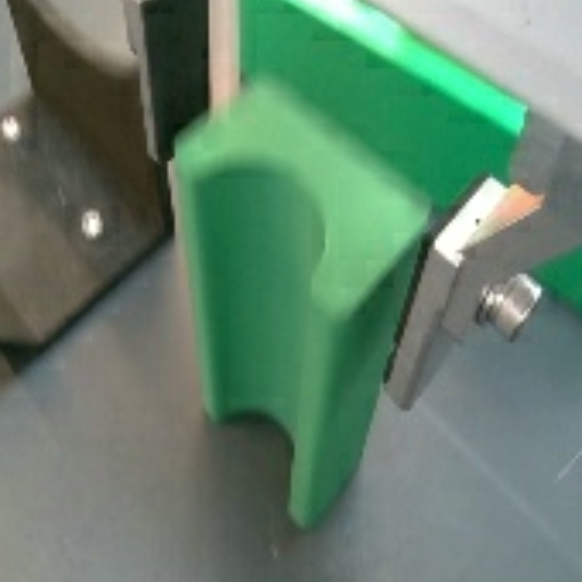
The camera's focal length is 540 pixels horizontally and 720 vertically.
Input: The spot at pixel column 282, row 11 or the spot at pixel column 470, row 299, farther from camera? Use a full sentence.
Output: Depth comparison of the spot at pixel column 282, row 11 and the spot at pixel column 470, row 299: the farther is the spot at pixel column 282, row 11.
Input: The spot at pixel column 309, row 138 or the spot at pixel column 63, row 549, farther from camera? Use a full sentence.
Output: Depth comparison of the spot at pixel column 309, row 138 and the spot at pixel column 63, row 549: the farther is the spot at pixel column 63, row 549.
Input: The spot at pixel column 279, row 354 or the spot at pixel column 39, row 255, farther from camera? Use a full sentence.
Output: Depth comparison of the spot at pixel column 279, row 354 and the spot at pixel column 39, row 255: the farther is the spot at pixel column 39, row 255.
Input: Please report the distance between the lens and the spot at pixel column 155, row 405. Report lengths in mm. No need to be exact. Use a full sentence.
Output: The z-distance from the camera to the spot at pixel column 155, row 405 is 217 millimetres.
